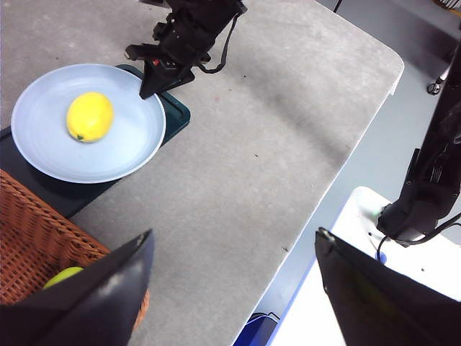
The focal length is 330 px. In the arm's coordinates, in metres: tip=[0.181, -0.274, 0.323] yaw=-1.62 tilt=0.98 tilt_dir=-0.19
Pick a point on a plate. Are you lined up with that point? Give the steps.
Plate: pixel (43, 151)
Spot straight below the gripper: below the picture
Error right in the picture ~ -0.209 m
Error up in the picture ~ 0.235 m
Picture right, in the arm's axes = (cos(yaw), sin(yaw)) = (cos(-1.62), sin(-1.62)) = (-0.049, -0.999)
Picture up, in the arm's axes = (-sin(yaw), cos(yaw)) = (0.999, -0.049)
Move = error right * picture right + error up * picture up = -0.209 * (-0.049, -0.999) + 0.235 * (0.999, -0.049) = (0.245, 0.197) m
New position = tip + move = (0.181, -0.274) + (0.245, 0.197) = (0.426, -0.077) m
Distance to move = sqrt(0.245**2 + 0.197**2) = 0.314 m
Lined up (within 0.02 m)? 0.314 >= 0.02, so no
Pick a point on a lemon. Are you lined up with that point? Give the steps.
Lemon: pixel (90, 116)
Spot straight below the gripper: below the picture
Error right in the picture ~ -0.154 m
Error up in the picture ~ 0.277 m
Picture right, in the arm's axes = (cos(yaw), sin(yaw)) = (cos(-1.62), sin(-1.62)) = (-0.049, -0.999)
Picture up, in the arm's axes = (-sin(yaw), cos(yaw)) = (0.999, -0.049)
Move = error right * picture right + error up * picture up = -0.154 * (-0.049, -0.999) + 0.277 * (0.999, -0.049) = (0.284, 0.140) m
New position = tip + move = (0.181, -0.274) + (0.284, 0.140) = (0.465, -0.134) m
Distance to move = sqrt(0.284**2 + 0.140**2) = 0.317 m
Lined up (within 0.02 m)? 0.317 >= 0.02, so no
